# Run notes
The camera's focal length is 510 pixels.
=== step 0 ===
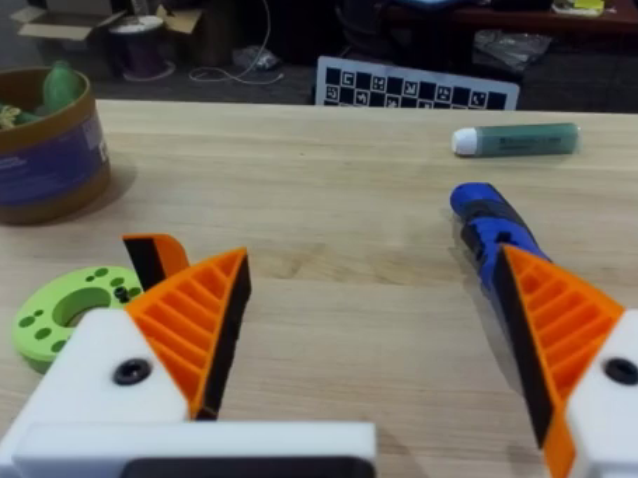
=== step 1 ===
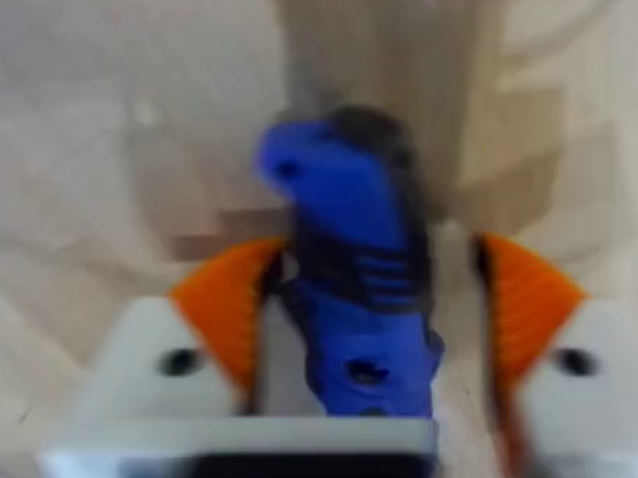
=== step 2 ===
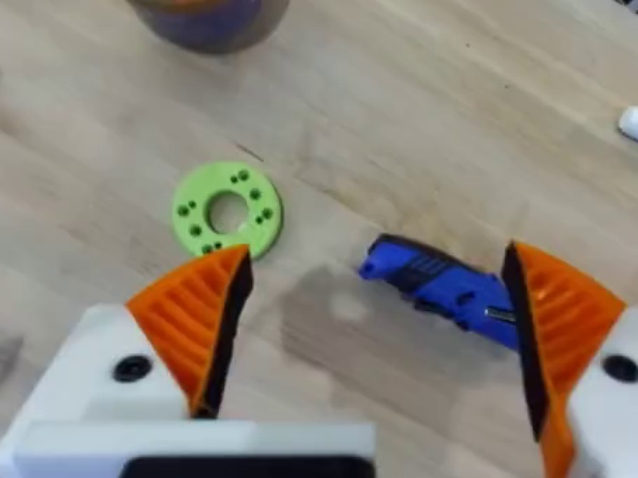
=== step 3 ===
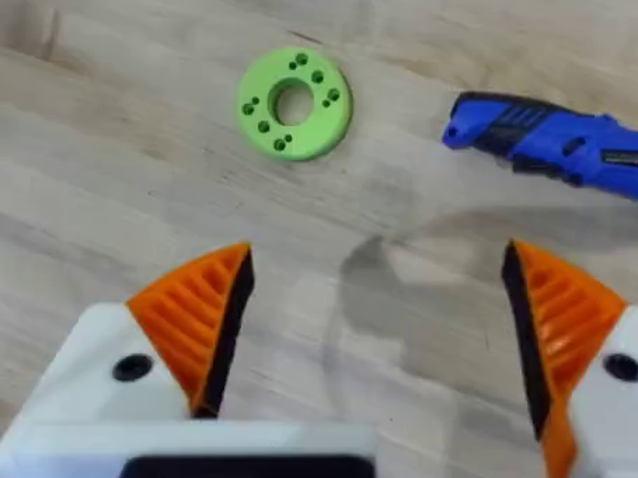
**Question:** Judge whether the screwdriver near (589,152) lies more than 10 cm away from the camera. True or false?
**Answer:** true

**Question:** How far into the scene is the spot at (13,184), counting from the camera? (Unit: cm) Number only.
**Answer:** 47.3

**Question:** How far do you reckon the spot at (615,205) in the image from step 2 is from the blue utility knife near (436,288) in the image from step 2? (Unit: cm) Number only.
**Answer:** 20.4

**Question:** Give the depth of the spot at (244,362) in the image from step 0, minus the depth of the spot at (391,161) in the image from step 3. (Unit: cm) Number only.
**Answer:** -5.3

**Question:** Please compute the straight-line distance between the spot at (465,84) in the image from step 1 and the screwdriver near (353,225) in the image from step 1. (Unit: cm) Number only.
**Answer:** 5.9

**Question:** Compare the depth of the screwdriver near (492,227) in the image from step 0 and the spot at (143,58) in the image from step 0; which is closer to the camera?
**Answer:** screwdriver near (492,227) in the image from step 0

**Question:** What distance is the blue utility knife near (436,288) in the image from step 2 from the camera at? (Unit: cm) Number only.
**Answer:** 41.9

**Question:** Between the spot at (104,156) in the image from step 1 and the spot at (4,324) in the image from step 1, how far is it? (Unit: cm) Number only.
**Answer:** 9.1

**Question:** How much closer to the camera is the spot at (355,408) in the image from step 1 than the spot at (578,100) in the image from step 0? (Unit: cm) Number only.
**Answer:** 234.0

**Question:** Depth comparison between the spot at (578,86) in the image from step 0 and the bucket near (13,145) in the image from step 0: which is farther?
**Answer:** spot at (578,86) in the image from step 0

